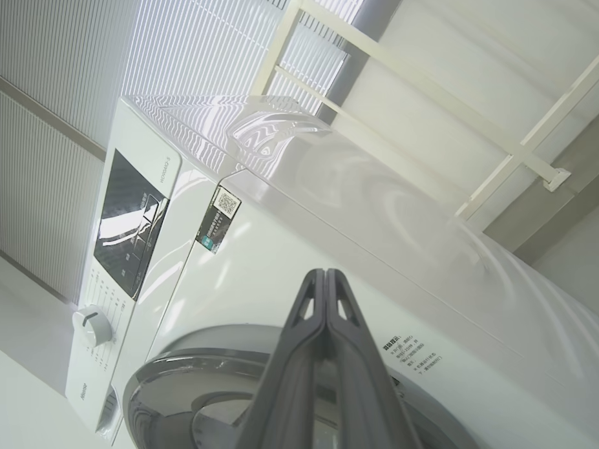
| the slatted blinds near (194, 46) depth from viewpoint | 116.1 centimetres |
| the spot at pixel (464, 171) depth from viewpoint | 96.0 centimetres |
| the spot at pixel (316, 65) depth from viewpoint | 98.0 centimetres |
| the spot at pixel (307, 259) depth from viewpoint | 26.3 centimetres |
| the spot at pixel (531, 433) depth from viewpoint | 25.2 centimetres |
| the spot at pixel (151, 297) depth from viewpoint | 36.4 centimetres |
